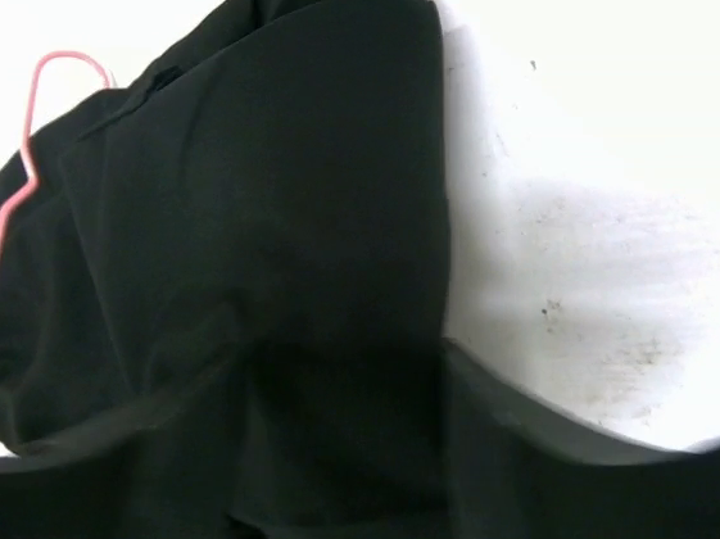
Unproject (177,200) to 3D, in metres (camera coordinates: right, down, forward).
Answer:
(-0.064, -0.024, 0.178)

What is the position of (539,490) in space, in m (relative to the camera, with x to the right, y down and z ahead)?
(0.022, 0.027, 0.060)

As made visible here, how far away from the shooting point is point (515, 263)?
178mm

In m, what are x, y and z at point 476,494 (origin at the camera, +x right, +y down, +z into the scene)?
(0.022, 0.042, 0.094)

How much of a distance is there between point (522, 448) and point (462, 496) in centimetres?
4.4

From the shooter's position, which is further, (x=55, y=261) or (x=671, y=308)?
(x=55, y=261)

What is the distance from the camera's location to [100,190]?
0.675 feet

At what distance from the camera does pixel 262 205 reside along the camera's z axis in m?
0.159

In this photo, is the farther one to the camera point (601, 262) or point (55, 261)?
point (55, 261)

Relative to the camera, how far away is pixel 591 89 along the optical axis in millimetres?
153

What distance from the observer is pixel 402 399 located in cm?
14.9

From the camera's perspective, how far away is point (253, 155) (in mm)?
161

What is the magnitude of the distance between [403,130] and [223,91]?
0.198 ft

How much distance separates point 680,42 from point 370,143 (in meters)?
0.089

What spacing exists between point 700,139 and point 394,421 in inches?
4.59

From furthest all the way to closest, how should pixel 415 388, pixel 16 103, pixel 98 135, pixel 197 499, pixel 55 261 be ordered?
1. pixel 16 103
2. pixel 55 261
3. pixel 98 135
4. pixel 415 388
5. pixel 197 499

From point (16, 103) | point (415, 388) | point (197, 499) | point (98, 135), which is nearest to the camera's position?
point (197, 499)

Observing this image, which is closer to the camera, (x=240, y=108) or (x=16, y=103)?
(x=240, y=108)

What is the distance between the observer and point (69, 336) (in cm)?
24.3

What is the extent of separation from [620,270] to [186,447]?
0.446ft

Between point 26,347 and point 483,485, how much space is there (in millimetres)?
268

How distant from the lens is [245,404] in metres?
0.146

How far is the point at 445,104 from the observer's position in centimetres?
17.9
